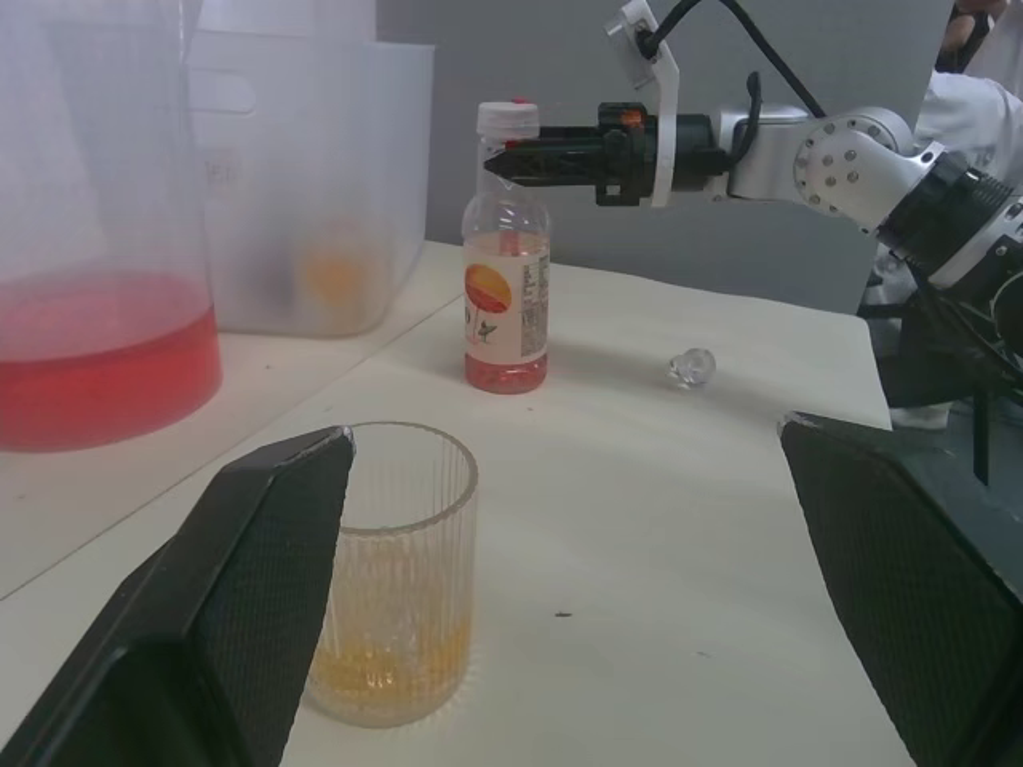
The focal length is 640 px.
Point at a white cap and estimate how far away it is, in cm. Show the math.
Pixel: (502, 119)
Opposite edges: (478, 120), (537, 120)
Size in the image = 537 − 478 = 59 px
Physical size ≈ 3.9 cm
Distance from the camera = focal length × physical size ÷ size in the image = 640 × 3.9 ÷ 59 = 42.3 cm
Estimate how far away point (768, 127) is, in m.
0.38
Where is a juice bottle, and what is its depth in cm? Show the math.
Pixel: (505, 224)
Opposite edges: (505, 103), (505, 393)
Size in the image = 393 − 103 = 290 px
Physical size ≈ 19.6 cm
Distance from the camera = focal length × physical size ÷ size in the image = 640 × 19.6 ÷ 290 = 43.3 cm
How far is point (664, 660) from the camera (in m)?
0.27
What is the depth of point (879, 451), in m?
0.07
